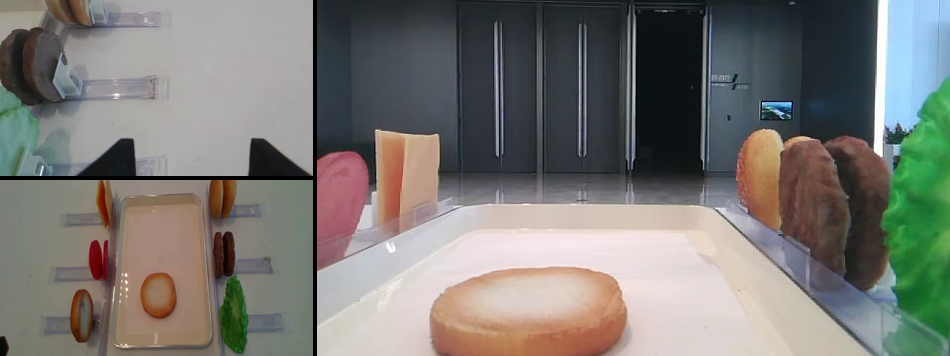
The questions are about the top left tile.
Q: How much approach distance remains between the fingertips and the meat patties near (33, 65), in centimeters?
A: Close to 20.9 centimeters.
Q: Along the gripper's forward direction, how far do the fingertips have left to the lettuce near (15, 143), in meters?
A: Roughly 0.145 meters ahead of the tips.
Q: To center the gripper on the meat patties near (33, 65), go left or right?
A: The answer is left.
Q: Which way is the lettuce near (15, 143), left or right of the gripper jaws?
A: Easy: left.
